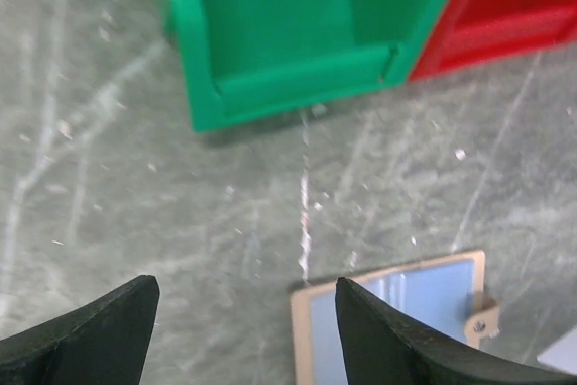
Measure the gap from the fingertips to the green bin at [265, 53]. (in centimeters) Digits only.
14.3
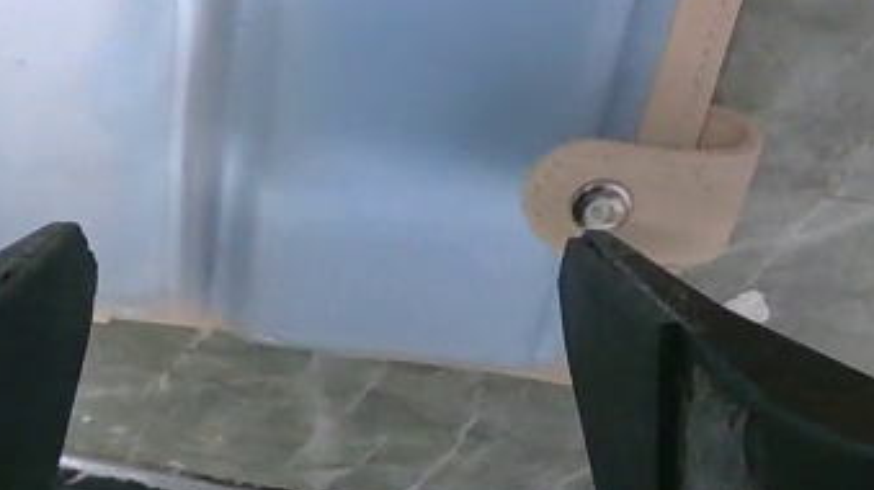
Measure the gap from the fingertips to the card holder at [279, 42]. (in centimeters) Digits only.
4.3
